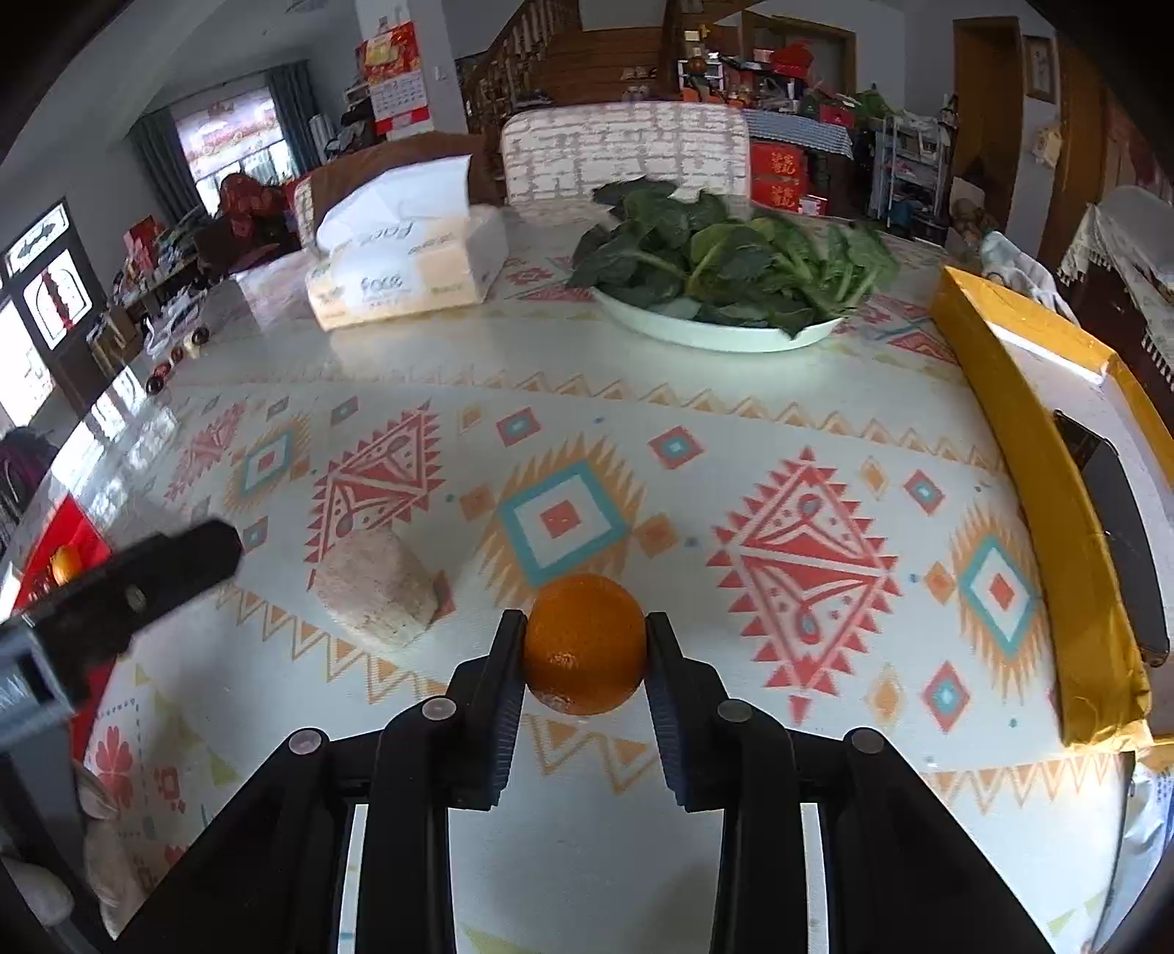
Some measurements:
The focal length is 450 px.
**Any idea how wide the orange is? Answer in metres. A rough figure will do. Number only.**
0.03

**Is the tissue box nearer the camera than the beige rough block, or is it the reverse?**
beige rough block

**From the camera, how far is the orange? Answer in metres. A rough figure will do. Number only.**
0.10

